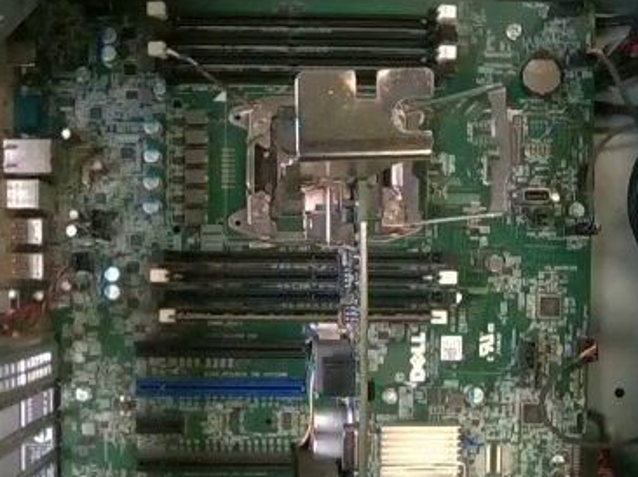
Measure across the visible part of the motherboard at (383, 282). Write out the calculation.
Physical size ≈ 28.2 cm
Edge pixels: (57, 298), (588, 272)
Size in the image = √((588 - 57)² + (298 - 272)²) = 532 px
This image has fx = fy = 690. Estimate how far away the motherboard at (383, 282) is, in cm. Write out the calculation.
Depth = focal length · physical size / size in the image = 690 · 28.2 / 532 = 36.6 cm
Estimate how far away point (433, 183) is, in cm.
36.0
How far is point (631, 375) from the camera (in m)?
0.38
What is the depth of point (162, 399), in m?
0.36
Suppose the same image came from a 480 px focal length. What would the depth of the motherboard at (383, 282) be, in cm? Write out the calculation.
Depth = focal length · physical size / size in the image = 480 · 28.2 / 532 = 25.4 cm
